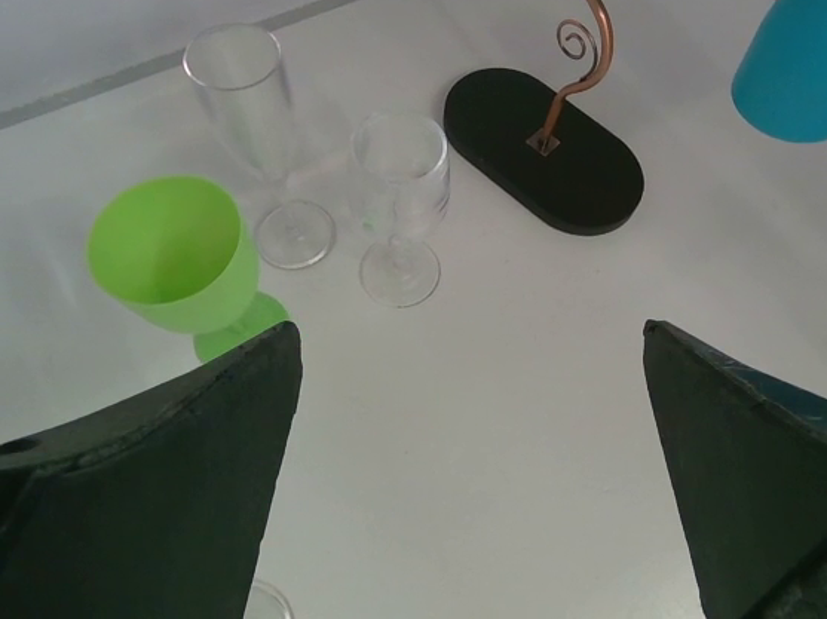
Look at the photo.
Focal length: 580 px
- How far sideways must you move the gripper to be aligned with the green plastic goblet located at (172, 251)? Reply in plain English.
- The left/right gap between the gripper fingers and the green plastic goblet located at (172, 251) measures 7.6 in to the left.
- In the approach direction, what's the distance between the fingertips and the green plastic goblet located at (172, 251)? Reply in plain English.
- Only counting the approach direction, the green plastic goblet located at (172, 251) is forward of the fingertip plane by 6.4 in.
